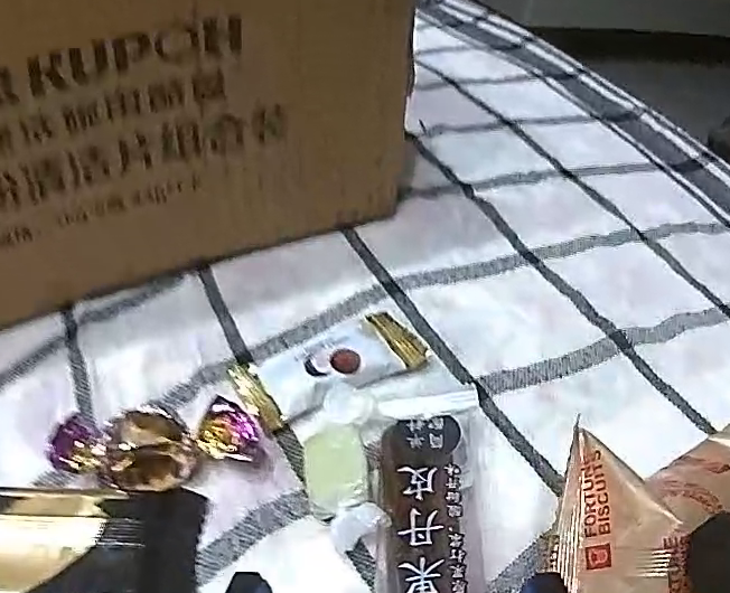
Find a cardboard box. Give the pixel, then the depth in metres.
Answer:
(66, 101), 0.184 metres

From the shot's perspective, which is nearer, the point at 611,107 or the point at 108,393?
the point at 108,393

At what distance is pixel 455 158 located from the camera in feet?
1.053

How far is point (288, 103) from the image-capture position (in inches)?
8.69

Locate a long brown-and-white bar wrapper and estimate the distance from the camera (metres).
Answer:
[430,583], 0.146 metres

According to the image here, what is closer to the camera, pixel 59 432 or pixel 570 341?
pixel 59 432

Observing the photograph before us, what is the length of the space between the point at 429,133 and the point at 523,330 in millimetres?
143

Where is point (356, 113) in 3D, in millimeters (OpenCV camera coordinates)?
(-3, -64, 235)

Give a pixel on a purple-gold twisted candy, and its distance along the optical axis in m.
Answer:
(151, 446), 0.173 m

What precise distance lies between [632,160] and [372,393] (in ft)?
0.707

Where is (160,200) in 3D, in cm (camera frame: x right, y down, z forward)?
(-6.8, -3.3, 22.2)

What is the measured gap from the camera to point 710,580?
11.1 centimetres

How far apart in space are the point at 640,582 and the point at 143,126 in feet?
0.609

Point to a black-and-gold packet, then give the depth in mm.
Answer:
(45, 549), 150 mm

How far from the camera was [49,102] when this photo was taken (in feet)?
0.597

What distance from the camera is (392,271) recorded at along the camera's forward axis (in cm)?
25.4

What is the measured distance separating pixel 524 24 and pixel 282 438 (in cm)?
229.1

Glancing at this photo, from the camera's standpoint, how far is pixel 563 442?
19.7cm

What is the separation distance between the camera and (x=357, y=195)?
261 millimetres

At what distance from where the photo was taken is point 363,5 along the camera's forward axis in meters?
0.208

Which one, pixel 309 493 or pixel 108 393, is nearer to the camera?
pixel 309 493
